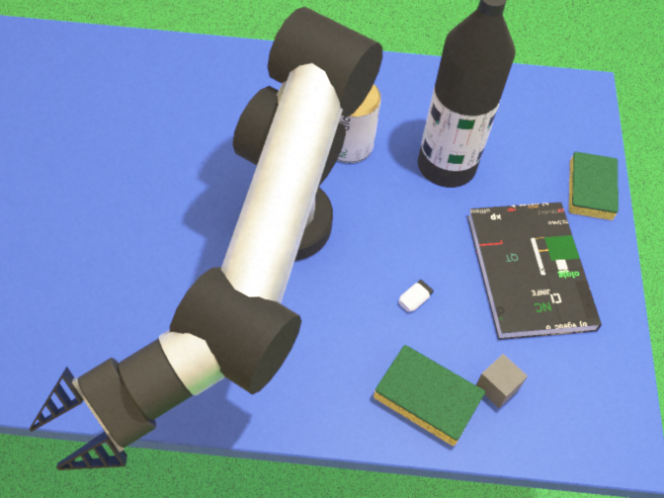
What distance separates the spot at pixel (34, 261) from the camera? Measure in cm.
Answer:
110.6
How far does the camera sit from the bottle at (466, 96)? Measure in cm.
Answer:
105.0
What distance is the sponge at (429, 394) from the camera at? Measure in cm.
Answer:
101.0
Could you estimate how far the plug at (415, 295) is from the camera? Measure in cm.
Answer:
109.3
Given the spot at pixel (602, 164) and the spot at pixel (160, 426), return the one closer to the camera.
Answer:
spot at pixel (160, 426)
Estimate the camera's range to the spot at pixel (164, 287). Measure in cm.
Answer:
109.7
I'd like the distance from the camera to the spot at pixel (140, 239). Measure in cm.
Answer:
113.4
